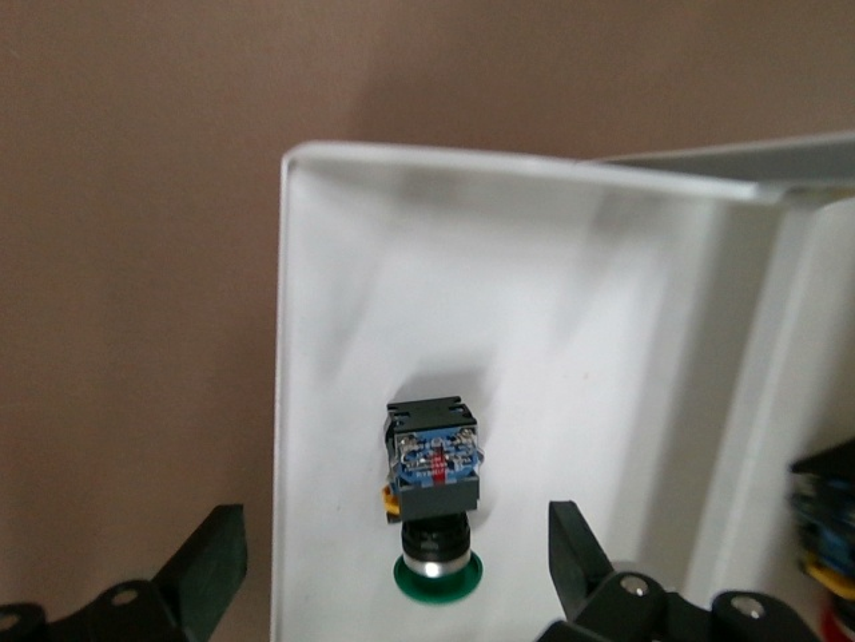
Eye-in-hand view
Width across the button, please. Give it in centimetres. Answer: 3.6
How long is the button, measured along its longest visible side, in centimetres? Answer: 7.9
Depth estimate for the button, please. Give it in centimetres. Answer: 19.0
